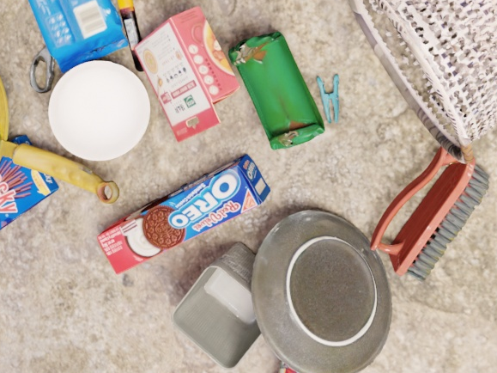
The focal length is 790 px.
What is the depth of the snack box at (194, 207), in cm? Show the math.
Opposite edges: (104, 254), (262, 175)
Actual size ≈ 21.0 cm
Size in the image = √((262 - 104)² + (254 - 175)²) = 177 px
Distance from the camera = focal length · actual size / size in the image = 790 · 21.0 / 177 = 93.7 cm
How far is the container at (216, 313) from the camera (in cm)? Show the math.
Opposite edges: (254, 254), (189, 338)
Actual size ≈ 12.1 cm
Size in the image = √((254 - 189)² + (338 - 254)²) = 106 px
Distance from the camera = focal length · actual size / size in the image = 790 · 12.1 / 106 = 90.2 cm
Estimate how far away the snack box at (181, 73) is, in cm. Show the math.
Opposite edges: (164, 21), (215, 125)
Actual size ≈ 13.2 cm
Size in the image = √((215 - 164)² + (125 - 21)²) = 116 px
Distance from the camera = focal length · actual size / size in the image = 790 · 13.2 / 116 = 89.9 cm
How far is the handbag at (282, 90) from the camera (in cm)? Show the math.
Opposite edges: (251, 37), (302, 143)
Actual size ≈ 12.8 cm
Size in the image = √((302 - 251)² + (143 - 37)²) = 118 px
Distance from the camera = focal length · actual size / size in the image = 790 · 12.8 / 118 = 85.7 cm
